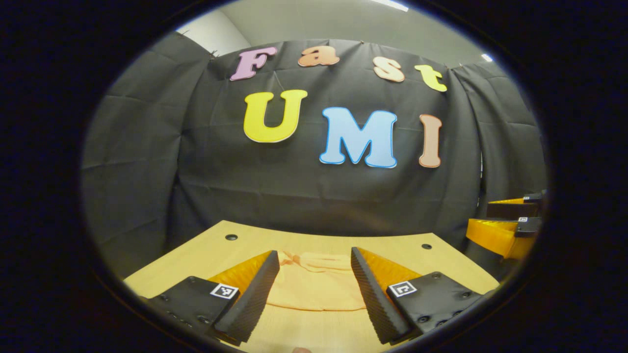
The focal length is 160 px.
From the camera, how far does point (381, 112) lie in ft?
2.282

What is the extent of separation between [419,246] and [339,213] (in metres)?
0.436

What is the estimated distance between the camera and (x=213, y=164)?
76.2 cm

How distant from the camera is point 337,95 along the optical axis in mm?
708

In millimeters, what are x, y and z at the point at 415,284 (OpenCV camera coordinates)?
(54, 63, 65)

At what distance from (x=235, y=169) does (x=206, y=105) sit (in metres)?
0.570

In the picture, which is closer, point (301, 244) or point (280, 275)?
point (280, 275)

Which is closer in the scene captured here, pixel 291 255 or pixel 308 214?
pixel 291 255

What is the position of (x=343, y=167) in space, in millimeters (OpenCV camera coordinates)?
(108, -99, 745)

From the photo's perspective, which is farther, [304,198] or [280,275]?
[304,198]

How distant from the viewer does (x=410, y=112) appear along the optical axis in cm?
68.1

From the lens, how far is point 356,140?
0.725m

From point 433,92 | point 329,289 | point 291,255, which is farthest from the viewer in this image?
point 433,92

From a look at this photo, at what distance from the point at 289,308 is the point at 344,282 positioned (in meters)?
0.193

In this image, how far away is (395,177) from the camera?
2.392 ft

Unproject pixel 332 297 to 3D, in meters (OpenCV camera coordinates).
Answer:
(0.035, 0.339, 0.349)

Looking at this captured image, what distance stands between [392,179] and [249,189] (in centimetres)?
69.8

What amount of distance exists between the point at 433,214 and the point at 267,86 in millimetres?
1233

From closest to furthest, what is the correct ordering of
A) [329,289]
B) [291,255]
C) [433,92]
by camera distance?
[329,289] → [291,255] → [433,92]

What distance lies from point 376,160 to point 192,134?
3.549 ft

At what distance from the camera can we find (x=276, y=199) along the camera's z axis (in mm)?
775

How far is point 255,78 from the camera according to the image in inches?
27.99

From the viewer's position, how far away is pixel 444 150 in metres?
0.691
